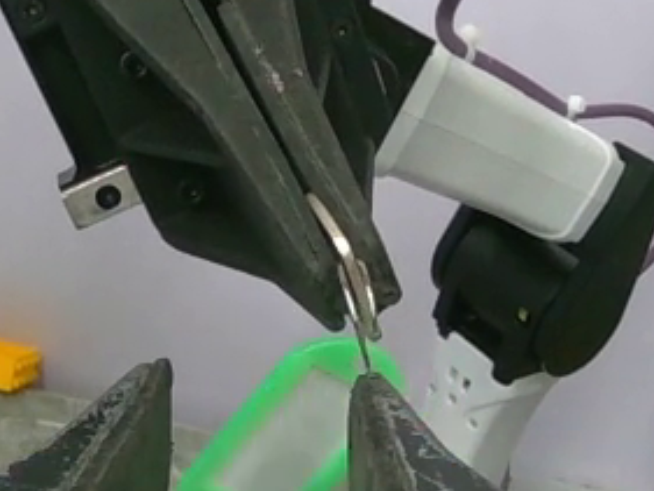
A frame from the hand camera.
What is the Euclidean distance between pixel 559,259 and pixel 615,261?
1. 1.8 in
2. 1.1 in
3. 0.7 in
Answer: 2.
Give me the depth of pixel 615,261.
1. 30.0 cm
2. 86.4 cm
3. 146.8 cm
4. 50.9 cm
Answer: 4.
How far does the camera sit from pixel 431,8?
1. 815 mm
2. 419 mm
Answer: 1.
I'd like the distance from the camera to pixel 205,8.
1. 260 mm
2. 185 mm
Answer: 2.
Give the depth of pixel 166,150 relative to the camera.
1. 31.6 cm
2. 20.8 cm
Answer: 2.
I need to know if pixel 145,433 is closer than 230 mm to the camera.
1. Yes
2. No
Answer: 1.
